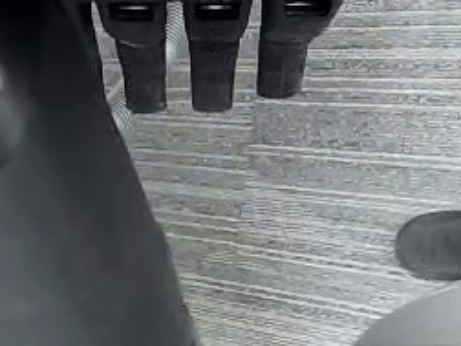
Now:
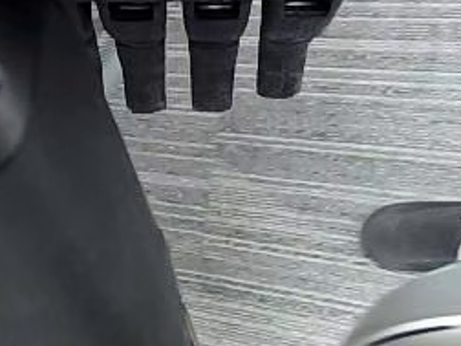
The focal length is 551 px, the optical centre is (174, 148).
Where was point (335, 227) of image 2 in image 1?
[369, 237]
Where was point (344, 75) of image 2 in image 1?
[375, 85]
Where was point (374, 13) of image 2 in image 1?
[404, 22]
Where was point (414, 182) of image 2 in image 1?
[450, 190]
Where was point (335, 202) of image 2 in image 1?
[369, 212]
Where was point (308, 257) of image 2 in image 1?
[342, 267]
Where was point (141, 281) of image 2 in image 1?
on the gripper
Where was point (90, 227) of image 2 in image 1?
on the gripper
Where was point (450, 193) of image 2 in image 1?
out of view
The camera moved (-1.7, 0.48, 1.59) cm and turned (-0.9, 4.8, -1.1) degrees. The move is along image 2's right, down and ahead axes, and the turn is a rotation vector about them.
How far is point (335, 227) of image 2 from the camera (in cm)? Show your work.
Match in image 1: (369, 237)
Lens distortion: small
Without the rotation = (369, 237) rotated by (0.9, -4.8, 1.1) degrees = (316, 229)
Disparity in x = 316 - 335 = -19 px
Pixels from centre = 316 - 174 = 142 px
Depth = (focal length · move right - pixels from centre · move ahead) / disparity = (551 · (-1.7) - 142 · 1.59) / (-19) = (-936.7 - 225.78) / (-19) = -1162.48 / (-19) = 61.2 cm
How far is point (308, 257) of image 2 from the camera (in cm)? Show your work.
Match in image 1: (342, 267)
Lens distortion: small
Without the rotation = (342, 267) rotated by (0.9, -4.8, 1.1) degrees = (290, 258)
Disparity in x = 290 - 308 = -18 px
Pixels from centre = 290 - 174 = 116 px
Depth = (focal length · move right - pixels from centre · move ahead) / disparity = (551 · (-1.7) - 116 · 1.59) / (-18) = (-936.7 - 184.44) / (-18) = -1121.14 / (-18) = 62.3 cm
